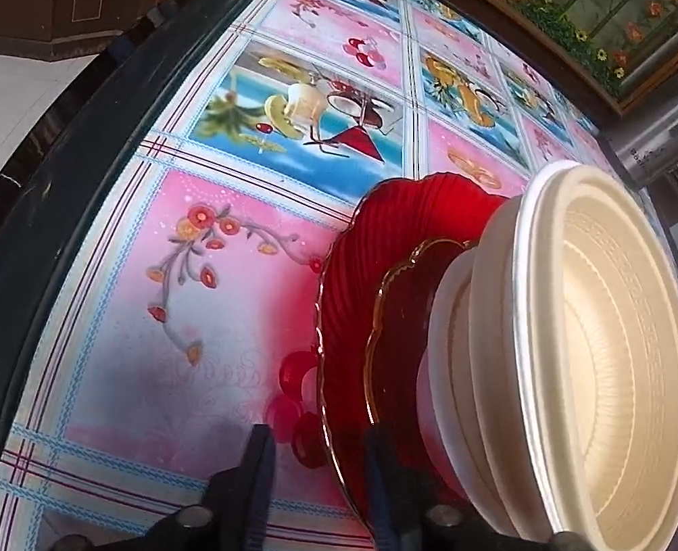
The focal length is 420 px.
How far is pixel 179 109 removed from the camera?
20.0 centimetres

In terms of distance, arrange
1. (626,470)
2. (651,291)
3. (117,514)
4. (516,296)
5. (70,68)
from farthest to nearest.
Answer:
(70,68)
(651,291)
(626,470)
(117,514)
(516,296)

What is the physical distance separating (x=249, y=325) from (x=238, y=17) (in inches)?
10.03

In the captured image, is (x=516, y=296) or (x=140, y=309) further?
(x=140, y=309)

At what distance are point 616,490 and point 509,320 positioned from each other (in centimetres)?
11.8

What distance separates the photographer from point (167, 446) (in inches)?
4.83

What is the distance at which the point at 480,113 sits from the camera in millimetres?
376

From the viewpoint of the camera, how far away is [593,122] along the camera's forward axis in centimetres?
68.3

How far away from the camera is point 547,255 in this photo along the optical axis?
0.282 ft

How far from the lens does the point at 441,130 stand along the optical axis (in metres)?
0.312

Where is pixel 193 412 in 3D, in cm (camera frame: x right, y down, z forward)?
(-5.1, 4.7, 13.3)

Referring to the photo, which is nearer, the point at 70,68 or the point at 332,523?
the point at 332,523

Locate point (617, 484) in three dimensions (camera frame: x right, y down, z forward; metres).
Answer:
(0.118, 0.082, 0.128)

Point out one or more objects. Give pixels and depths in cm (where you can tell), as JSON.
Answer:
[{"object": "fruit-patterned tablecloth-covered table", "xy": [213, 278], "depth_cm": 16.3}, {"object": "larger scalloped red glass plate", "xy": [355, 291]}, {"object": "small gold-rimmed red glass plate", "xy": [399, 345]}, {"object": "thermos", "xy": [672, 122]}]

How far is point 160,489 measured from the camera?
0.374 ft

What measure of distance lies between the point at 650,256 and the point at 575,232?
0.045 meters

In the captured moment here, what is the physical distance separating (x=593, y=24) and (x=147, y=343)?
1.682 m

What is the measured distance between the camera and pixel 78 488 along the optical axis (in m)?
0.101
